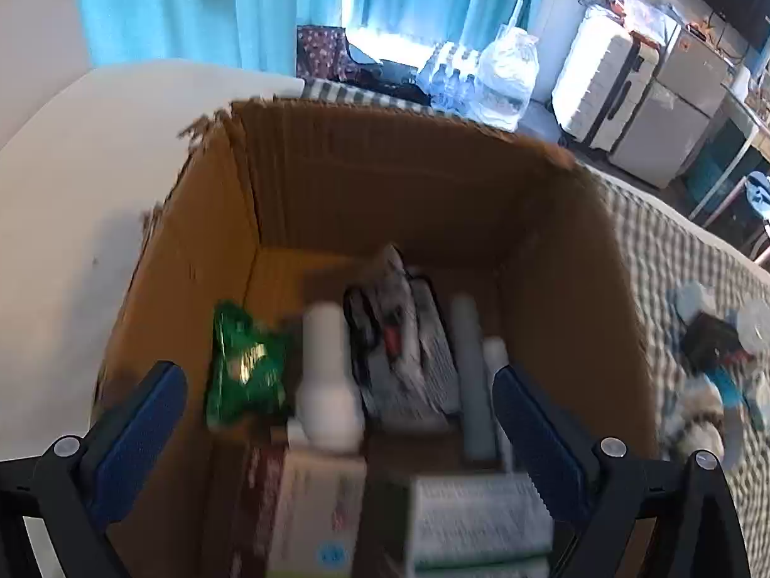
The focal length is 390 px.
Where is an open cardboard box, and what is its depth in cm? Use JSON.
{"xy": [392, 179], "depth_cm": 22.7}
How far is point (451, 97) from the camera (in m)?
1.396
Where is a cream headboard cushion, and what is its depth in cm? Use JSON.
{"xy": [9, 267], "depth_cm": 26.9}
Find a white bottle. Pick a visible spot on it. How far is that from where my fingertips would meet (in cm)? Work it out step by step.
Where the fingertips would meet: at (338, 356), depth ≈ 13.1 cm
White bottle: at (329, 392), depth ≈ 21.7 cm
Forward = object depth − fingertip depth = 21.7 − 13.1 = 8.6 cm
Right of the fingertips ≈ -0.6 cm
Down from the fingertips ≈ 4.5 cm
Distance = √(forward² + right² + down²) = √(8.6² + (-0.6)² + 4.5²) = 9.7 cm
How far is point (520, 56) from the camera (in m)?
1.186
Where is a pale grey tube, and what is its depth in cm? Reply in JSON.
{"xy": [470, 380], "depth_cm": 24.6}
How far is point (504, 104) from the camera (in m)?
1.330
